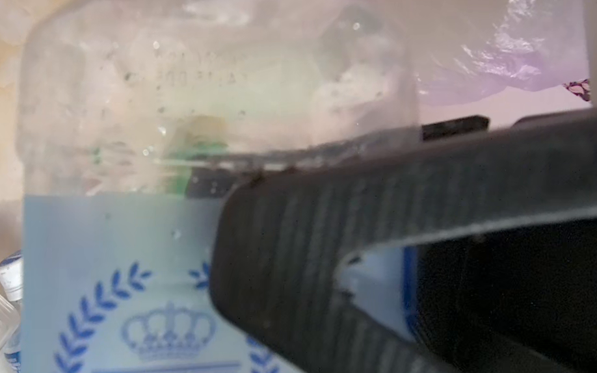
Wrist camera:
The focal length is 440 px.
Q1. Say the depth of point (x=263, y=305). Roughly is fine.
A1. 5 centimetres from the camera.

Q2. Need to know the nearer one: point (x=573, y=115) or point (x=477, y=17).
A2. Going with point (x=573, y=115).

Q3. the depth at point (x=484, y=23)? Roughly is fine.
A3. 22 centimetres.

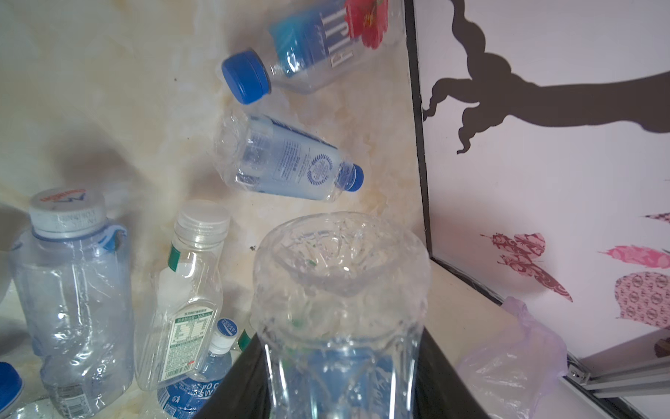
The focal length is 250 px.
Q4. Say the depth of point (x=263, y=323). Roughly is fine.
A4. 8 centimetres from the camera.

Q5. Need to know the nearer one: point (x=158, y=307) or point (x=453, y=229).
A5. Going with point (x=158, y=307).

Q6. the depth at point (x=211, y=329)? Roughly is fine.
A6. 24 centimetres.

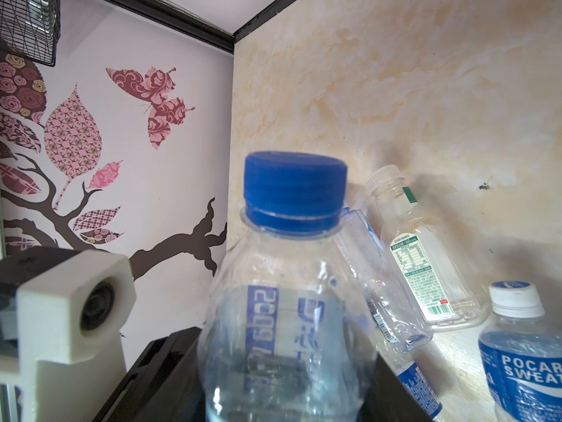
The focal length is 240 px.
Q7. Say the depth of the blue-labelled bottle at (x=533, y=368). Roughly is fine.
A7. 18 centimetres from the camera.

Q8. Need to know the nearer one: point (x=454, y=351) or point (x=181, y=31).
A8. Going with point (x=454, y=351).

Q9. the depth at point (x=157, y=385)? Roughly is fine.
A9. 13 centimetres.

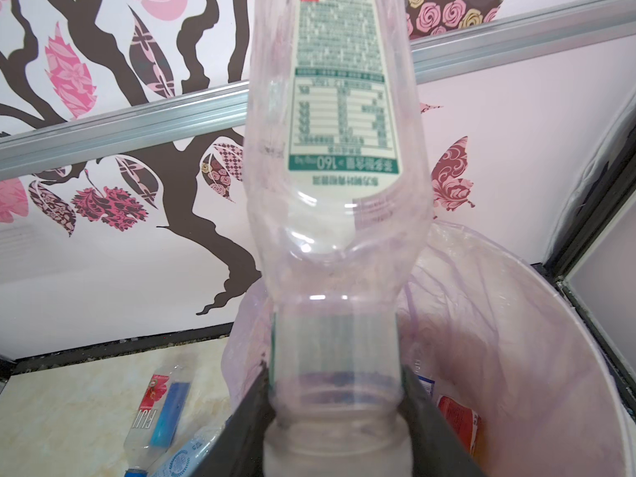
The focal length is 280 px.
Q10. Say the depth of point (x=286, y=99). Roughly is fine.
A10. 8 centimetres from the camera.

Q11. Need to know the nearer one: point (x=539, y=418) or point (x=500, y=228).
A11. Going with point (x=539, y=418).

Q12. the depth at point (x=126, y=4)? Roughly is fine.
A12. 24 centimetres.

